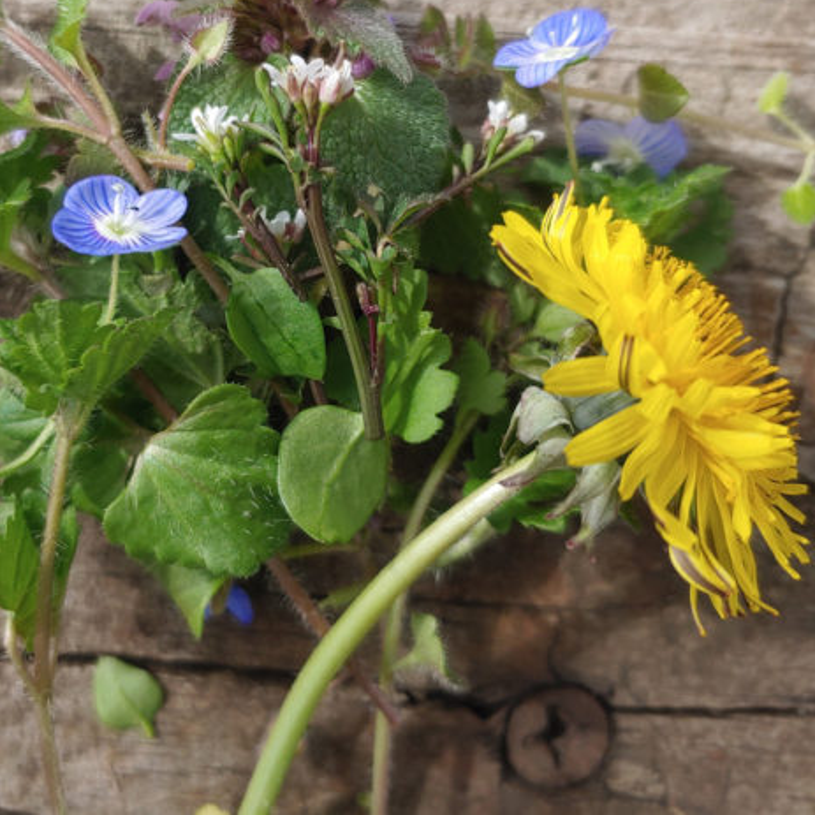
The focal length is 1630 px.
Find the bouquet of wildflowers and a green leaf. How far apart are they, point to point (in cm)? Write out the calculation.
Bouquet of wildflowers: at (308, 298), depth ≈ 13.7 cm
Green leaf: at (205, 490), depth ≈ 13.5 cm
Gap in the image plane ≈ 1.8 cm
Depth gap = 13.7 − 13.5 = 0.2 cm
Straight-line distance = √(gap in the image plane² + depth gap²) = √(1.8² + 0.2²) = 1.8 cm
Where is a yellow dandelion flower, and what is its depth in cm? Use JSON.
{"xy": [675, 393], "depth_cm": 12.0}
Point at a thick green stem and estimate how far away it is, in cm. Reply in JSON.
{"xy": [365, 625], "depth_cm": 13.5}
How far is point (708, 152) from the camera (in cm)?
15.5
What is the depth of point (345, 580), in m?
0.154
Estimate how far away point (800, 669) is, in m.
0.157
